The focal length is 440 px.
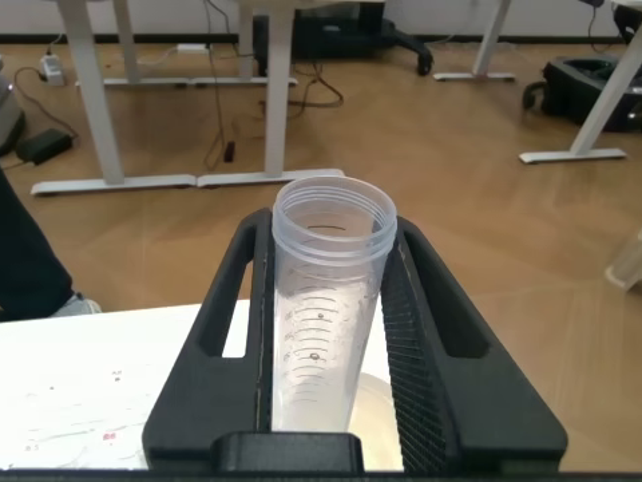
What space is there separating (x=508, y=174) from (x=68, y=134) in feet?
6.20

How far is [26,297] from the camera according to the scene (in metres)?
0.97

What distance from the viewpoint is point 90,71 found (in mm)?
1281

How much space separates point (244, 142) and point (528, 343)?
1358 millimetres

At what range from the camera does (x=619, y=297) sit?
146.2 cm

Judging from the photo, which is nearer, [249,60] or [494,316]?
[494,316]

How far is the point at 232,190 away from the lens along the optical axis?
65.12 inches

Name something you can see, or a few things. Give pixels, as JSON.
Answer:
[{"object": "emptied clear test tube", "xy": [327, 301]}]

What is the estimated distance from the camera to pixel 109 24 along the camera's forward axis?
2682 mm

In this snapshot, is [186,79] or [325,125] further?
[186,79]

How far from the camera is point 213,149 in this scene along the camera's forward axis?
1.86m

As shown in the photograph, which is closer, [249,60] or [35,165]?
[35,165]

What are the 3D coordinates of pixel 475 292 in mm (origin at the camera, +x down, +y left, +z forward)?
(162, -484, 1399)

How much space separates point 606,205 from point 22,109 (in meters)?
2.64

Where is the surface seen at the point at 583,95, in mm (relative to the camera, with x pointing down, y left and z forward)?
(-720, -1301, 2237)

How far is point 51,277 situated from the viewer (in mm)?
1003

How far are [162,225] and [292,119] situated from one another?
942 mm

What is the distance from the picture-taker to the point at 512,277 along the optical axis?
147.4cm
